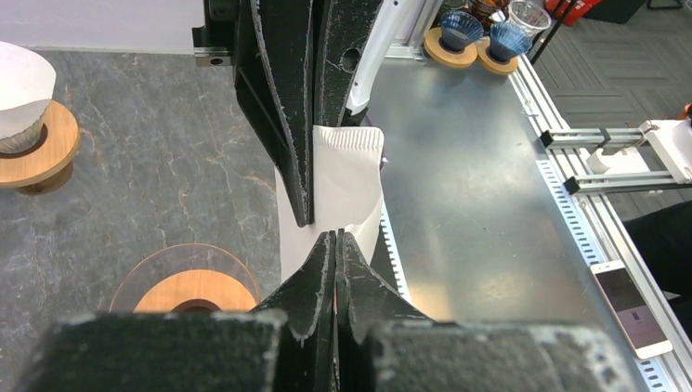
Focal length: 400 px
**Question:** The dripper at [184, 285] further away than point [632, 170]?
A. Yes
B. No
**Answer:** B

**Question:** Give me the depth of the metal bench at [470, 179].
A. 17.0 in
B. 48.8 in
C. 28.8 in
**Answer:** C

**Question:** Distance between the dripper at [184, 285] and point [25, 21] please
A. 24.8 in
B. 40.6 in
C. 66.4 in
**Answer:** A

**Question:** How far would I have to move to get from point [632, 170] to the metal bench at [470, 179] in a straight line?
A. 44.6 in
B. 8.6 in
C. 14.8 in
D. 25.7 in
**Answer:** C

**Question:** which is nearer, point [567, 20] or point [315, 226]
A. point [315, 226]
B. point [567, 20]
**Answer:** A

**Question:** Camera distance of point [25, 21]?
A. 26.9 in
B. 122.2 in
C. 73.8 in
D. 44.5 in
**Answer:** A

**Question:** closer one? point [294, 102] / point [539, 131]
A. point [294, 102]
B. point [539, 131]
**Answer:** A

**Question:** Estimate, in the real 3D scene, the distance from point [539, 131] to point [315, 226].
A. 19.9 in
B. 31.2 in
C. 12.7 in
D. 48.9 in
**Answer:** B

